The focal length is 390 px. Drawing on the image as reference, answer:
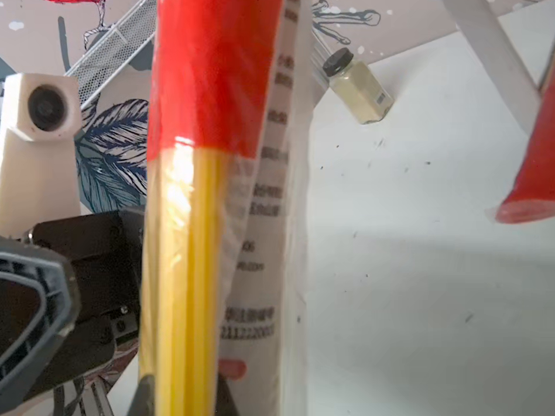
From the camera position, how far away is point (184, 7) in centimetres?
6.8

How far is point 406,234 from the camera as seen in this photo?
17.34 inches

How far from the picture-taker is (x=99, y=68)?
603 mm

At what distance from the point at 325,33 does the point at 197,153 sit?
0.835 metres

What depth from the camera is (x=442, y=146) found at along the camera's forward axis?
1.628 feet

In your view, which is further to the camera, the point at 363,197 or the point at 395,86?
the point at 395,86

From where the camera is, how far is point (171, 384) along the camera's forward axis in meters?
0.068

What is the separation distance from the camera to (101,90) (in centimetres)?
60.9

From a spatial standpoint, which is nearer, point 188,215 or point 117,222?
point 188,215

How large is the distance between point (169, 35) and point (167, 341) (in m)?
0.052

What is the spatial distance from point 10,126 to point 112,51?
0.518 meters

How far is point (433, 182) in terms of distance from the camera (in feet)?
1.526

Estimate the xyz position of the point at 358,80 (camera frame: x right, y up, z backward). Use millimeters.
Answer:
(108, 171, -588)

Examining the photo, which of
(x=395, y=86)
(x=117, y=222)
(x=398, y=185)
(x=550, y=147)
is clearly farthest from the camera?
(x=395, y=86)

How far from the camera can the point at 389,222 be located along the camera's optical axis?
1.534ft

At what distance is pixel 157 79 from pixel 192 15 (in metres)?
0.014

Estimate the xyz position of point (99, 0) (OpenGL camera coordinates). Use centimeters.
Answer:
(-31.5, 34.8, -62.6)
